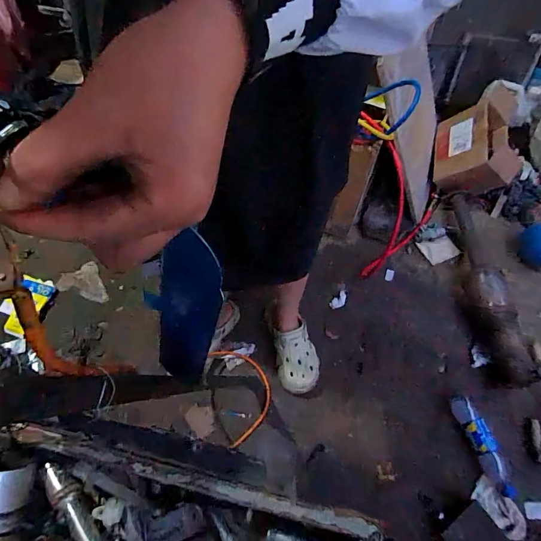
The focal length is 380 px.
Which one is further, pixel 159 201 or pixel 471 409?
pixel 471 409

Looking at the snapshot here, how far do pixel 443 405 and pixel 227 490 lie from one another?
0.93m

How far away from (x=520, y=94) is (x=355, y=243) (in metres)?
0.84

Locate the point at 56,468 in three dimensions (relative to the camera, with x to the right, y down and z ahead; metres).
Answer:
(-0.162, 0.150, 0.286)

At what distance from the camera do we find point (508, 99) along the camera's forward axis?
1.37m

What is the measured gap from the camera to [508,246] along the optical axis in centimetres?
124.0

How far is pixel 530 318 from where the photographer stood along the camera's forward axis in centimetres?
126.7

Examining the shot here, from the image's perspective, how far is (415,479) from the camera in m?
0.93

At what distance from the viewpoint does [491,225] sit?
1.28m

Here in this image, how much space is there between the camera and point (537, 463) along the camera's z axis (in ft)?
3.22

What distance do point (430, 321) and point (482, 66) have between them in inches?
40.75

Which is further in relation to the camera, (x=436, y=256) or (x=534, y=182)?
(x=534, y=182)

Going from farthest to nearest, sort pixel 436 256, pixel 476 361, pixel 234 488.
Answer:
pixel 436 256
pixel 476 361
pixel 234 488

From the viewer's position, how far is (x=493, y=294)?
44.51 inches

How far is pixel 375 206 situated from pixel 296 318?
20.55 inches

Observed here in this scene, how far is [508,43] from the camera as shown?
1420 millimetres

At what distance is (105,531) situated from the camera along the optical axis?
27.6cm

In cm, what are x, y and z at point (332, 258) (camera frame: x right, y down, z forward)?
(19.8, -3.7, 120.7)

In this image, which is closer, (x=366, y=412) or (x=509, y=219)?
(x=366, y=412)

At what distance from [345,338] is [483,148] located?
77.5 centimetres

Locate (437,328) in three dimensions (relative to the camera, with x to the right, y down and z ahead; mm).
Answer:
(503, 176, 1141)

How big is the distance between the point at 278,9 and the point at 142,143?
8.3 centimetres

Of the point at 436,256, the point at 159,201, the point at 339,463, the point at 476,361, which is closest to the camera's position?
the point at 159,201
